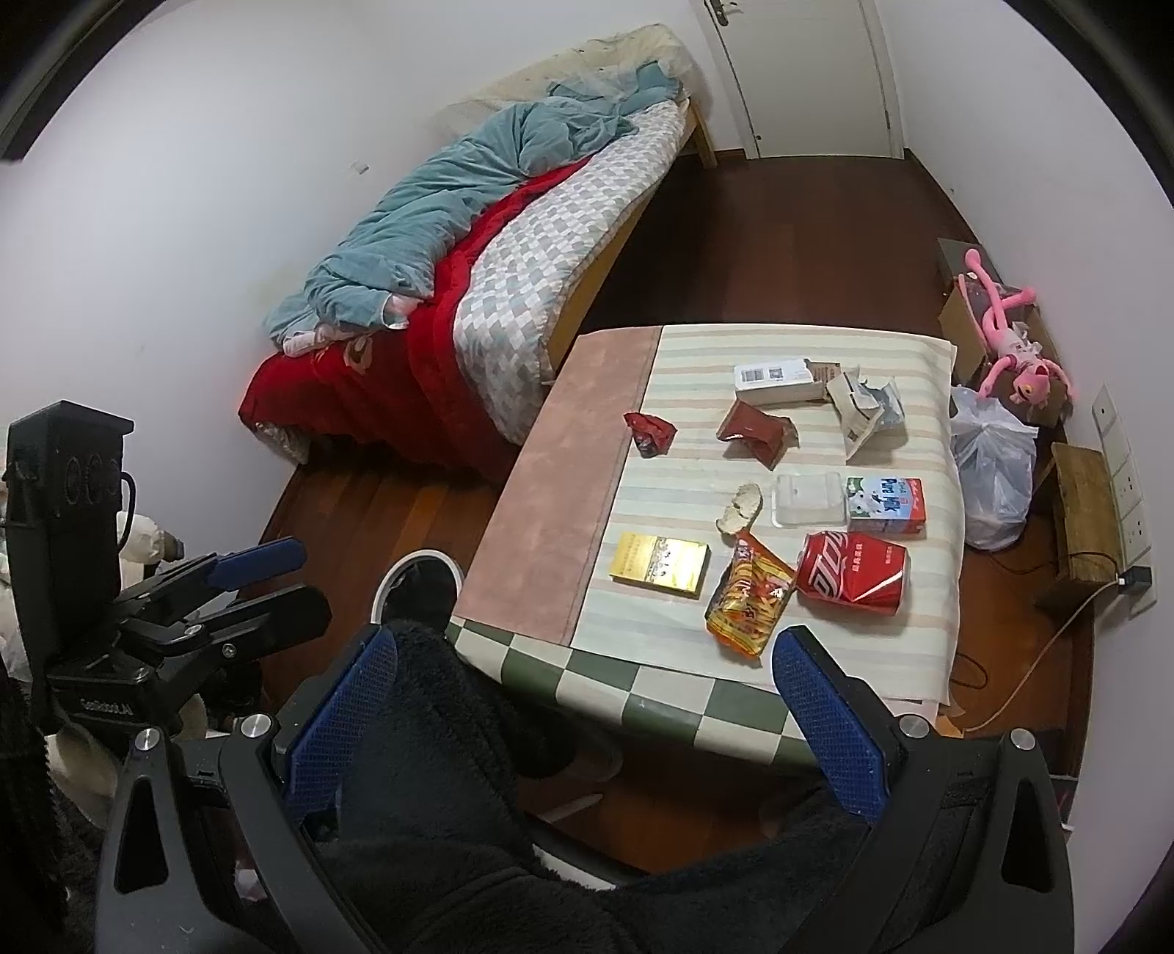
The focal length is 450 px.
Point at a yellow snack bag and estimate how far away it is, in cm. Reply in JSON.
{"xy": [748, 601], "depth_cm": 40.8}
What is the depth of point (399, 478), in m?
1.485
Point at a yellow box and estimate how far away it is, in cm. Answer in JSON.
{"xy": [660, 561], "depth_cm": 48.8}
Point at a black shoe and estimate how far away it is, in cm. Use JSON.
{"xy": [414, 583], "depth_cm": 91.9}
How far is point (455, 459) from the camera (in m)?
1.208
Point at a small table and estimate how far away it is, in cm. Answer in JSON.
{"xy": [557, 470], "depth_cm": 62.1}
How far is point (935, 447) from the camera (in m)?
0.412
